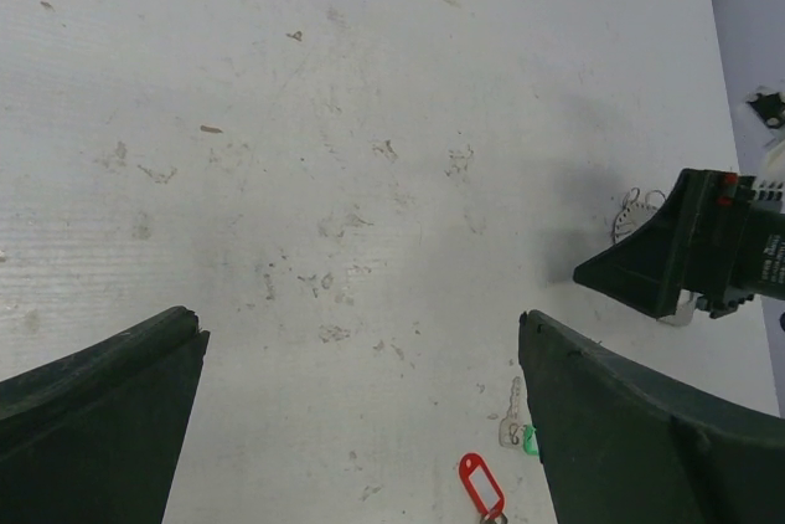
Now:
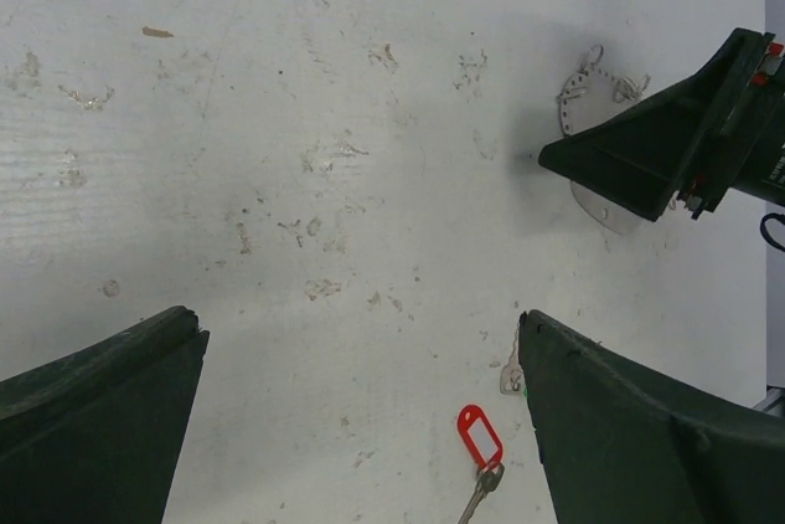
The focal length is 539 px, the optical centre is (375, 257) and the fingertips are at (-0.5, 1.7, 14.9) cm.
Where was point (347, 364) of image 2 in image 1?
[355, 402]
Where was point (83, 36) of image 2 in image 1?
[158, 131]
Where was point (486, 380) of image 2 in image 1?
[485, 431]
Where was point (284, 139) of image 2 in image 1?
[304, 210]
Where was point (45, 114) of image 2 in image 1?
[126, 185]
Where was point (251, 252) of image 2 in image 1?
[275, 298]
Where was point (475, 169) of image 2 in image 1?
[466, 241]
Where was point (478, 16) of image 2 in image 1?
[464, 119]
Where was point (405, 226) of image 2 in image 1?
[406, 286]
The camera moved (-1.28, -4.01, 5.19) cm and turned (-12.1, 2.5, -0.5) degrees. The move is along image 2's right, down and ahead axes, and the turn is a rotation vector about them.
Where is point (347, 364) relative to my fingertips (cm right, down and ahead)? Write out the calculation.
Same point in image 1: (355, 402)
Lens distortion: small
Corrected for the turn = (355, 402) rotated by (12.1, -2.5, 0.5) degrees = (332, 285)
Parallax in y = 285 − 364 = -79 px
Pixels from centre = 285 − 257 = 28 px
Depth = (focal length × move down − pixels from centre × move ahead) / parallax = (539 × (-4.01) − 28 × 5.19) / (-79) = (-2161.39 − 145.32) / (-79) = -2306.71 / (-79) = 29.2 cm
Right of the camera = (x − centre x) × depth / focal length = (347 − 375) × 29.2 / 539 = -1.5 cm
Down from the camera = (y − centre y) × depth / focal length = (364 − 257) × 29.2 / 539 = 5.8 cm
From the fingertips = (right, down, depth) − fingertips = (-1.5, 5.8, 29.2) − (-0.5, 1.7, 14.9) = (-1.0, 4.1, 14.3) cm
Would the fingertips close on that exact spot? no
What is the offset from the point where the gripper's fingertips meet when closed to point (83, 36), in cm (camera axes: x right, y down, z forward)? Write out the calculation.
Same point in image 1: (158, 131)
Lens distortion: small
Corrected for the turn = (158, 131) rotated by (12.1, -2.5, 0.5) degrees = (114, -4)
Parallax in y = -4 − 36 = -40 px
Pixels from centre = -4 − 257 = -261 px
Depth = (focal length × move down − pixels from centre × move ahead) / parallax = (539 × (-4.01) − (-261) × 5.19) / (-40) = (-2161.39 − (-1354.59)) / (-40) = -806.8 / (-40) = 20.2 cm
Right of the camera ≈ -11.1 cm
Down from the camera ≈ -8.4 cm
From the fingertips = (right, down, depth) − fingertips = (-11.1, -8.4, 20.2) − (-0.5, 1.7, 14.9) = (-10.6, -10.1, 5.3) cm
Would the fingertips close on that exact spot? no
